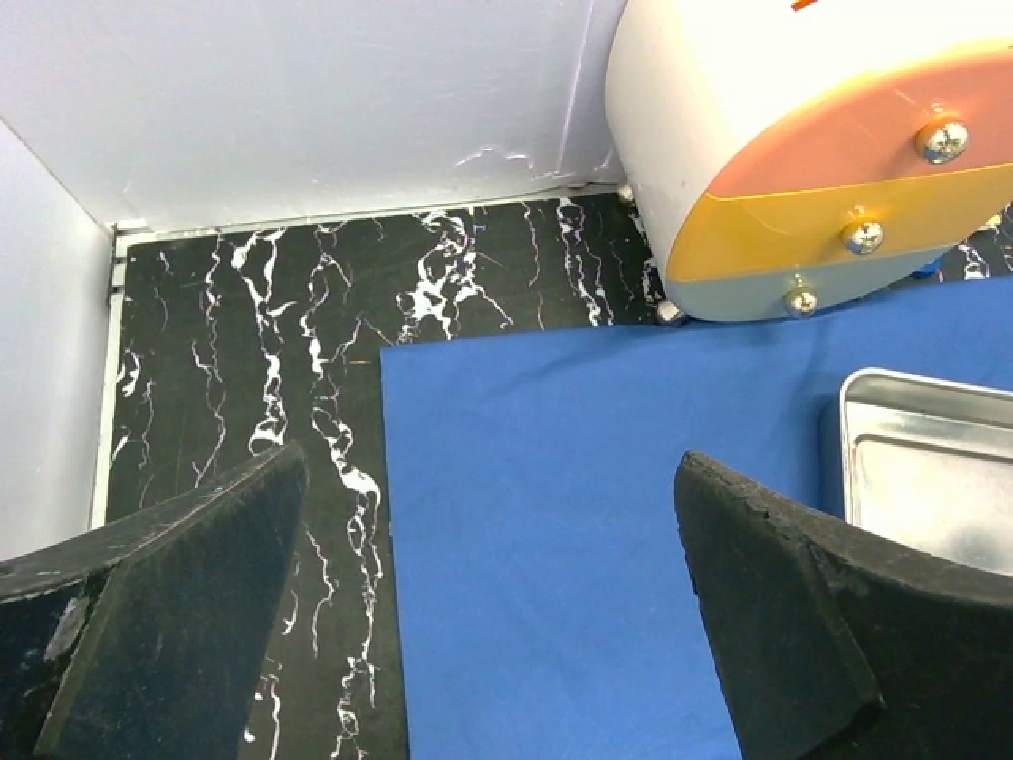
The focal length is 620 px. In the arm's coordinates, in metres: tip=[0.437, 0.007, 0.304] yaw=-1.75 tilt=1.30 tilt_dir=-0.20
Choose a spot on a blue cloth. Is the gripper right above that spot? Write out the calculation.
Blue cloth: pixel (554, 640)
Spot straight below the gripper: (469, 591)
Offset right in the picture ≈ 0.055 m
Offset up in the picture ≈ -0.031 m
Picture right, in the arm's axes = (cos(yaw), sin(yaw)) = (cos(-1.75), sin(-1.75)) = (-0.178, -0.984)
Picture up, in the arm's axes = (-sin(yaw), cos(yaw)) = (0.984, -0.178)
Move = offset right * picture right + offset up * picture up = 0.055 * (-0.178, -0.984) + (-0.031) * (0.984, -0.178) = (-0.040, -0.049) m
New position = tip + move = (0.437, 0.007) + (-0.040, -0.049) = (0.397, -0.042) m
Distance to move = sqrt((-0.040)^2 + (-0.049)^2) = 0.063 m
Lined up (within 0.02 m)? 0.063 >= 0.02, so no
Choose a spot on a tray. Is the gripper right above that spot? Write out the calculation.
Tray: pixel (923, 467)
Spot straight below the gripper: (469, 591)
Offset right in the picture ≈ 0.336 m
Offset up in the picture ≈ 0.087 m
Picture right, in the arm's axes = (cos(yaw), sin(yaw)) = (cos(-1.75), sin(-1.75)) = (-0.178, -0.984)
Picture up, in the arm's axes = (-sin(yaw), cos(yaw)) = (0.984, -0.178)
Move = offset right * picture right + offset up * picture up = 0.336 * (-0.178, -0.984) + 0.087 * (0.984, -0.178) = (0.026, -0.346) m
New position = tip + move = (0.437, 0.007) + (0.026, -0.346) = (0.463, -0.339) m
Distance to move = sqrt(0.026^2 + (-0.346)^2) = 0.347 m
Lined up (within 0.02 m)? 0.347 >= 0.02, so no
